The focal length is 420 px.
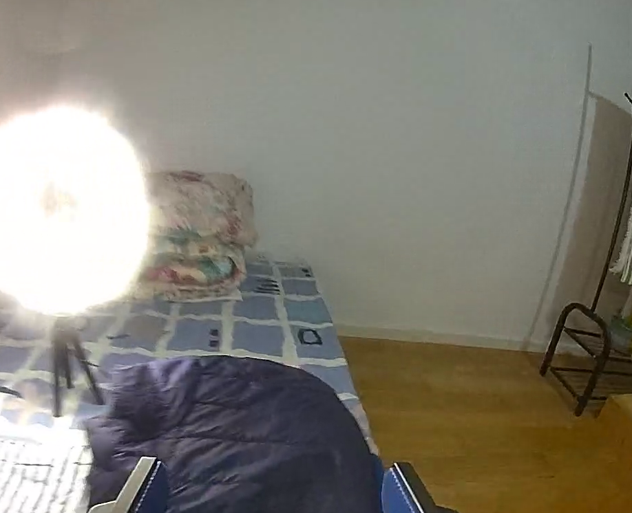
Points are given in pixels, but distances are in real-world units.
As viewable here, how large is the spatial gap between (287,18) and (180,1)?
37.7 cm

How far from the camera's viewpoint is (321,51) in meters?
1.407

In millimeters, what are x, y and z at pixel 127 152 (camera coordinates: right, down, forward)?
(-259, -160, 550)

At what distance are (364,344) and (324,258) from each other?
369 mm

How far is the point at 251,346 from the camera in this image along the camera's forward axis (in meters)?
0.938

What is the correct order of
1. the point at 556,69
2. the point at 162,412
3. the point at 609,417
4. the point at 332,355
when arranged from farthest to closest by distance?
the point at 556,69 → the point at 609,417 → the point at 332,355 → the point at 162,412

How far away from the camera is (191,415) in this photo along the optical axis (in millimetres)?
422

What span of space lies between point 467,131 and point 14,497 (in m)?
1.757

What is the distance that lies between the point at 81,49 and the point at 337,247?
1.217m

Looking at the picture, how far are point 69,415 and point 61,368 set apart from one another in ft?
0.282

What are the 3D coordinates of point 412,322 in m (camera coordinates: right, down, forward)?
(0.412, 0.269, 1.749)

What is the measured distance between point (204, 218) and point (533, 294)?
5.001 ft

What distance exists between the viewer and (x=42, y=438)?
1.734 ft

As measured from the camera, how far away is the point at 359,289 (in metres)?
1.671

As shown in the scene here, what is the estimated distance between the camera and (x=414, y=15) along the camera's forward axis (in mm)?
1416

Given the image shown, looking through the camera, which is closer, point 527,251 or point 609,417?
point 609,417

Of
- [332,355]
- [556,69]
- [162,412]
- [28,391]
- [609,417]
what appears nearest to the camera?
[162,412]

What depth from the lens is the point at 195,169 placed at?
143.8 cm

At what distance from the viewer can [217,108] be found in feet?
4.595

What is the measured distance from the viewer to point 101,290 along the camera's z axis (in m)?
0.600

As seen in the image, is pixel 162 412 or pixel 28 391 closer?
pixel 162 412

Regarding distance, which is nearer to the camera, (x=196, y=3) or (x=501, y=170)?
(x=196, y=3)

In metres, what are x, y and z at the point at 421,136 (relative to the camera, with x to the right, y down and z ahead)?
(0.405, -0.471, 1.549)
